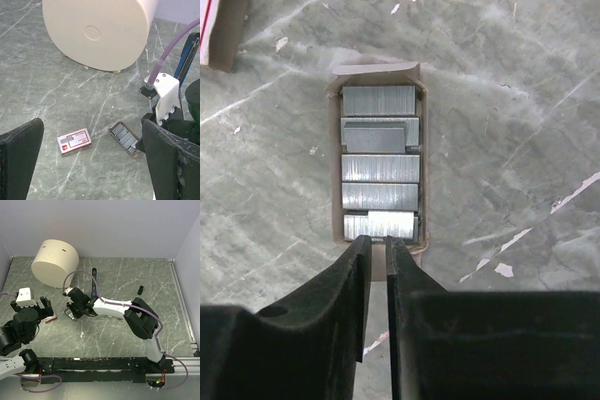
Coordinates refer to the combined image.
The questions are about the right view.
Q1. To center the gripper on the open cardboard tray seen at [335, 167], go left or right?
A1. left

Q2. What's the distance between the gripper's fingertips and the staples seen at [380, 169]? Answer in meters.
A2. 0.032 m

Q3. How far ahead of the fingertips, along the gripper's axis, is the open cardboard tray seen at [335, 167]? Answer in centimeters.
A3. 3.7 cm

